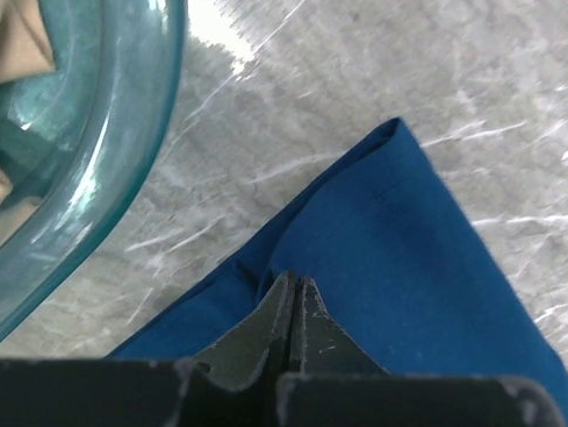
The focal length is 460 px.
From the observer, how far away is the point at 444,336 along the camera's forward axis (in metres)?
0.23

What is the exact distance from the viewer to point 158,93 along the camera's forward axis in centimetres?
9.6

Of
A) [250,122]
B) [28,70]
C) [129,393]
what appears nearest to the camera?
[129,393]

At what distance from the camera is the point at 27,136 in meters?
0.17

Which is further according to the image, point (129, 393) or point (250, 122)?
point (250, 122)

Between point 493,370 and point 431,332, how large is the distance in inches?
1.99

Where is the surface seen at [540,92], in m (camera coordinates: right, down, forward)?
(0.119, -0.056, 0.204)

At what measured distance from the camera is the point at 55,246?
10.2 cm

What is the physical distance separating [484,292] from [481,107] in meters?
0.09

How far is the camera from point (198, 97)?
178 mm

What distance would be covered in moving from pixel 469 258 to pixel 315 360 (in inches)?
6.35

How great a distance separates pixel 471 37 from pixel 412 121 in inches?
1.67

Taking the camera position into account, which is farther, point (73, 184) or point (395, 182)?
point (395, 182)

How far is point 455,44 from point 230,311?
0.493 feet

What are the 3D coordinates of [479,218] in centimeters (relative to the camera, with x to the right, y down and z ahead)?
(9.6, 0.2, 21.7)

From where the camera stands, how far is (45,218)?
0.10m

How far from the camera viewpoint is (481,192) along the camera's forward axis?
21.3 cm

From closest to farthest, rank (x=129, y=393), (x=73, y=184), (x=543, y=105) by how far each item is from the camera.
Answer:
(x=129, y=393) → (x=73, y=184) → (x=543, y=105)

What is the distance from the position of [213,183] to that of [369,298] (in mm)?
90

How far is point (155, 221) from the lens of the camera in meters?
0.19

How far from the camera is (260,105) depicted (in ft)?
0.60

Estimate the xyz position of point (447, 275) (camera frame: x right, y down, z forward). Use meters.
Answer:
(0.080, 0.030, 0.216)

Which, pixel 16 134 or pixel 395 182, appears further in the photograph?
pixel 395 182
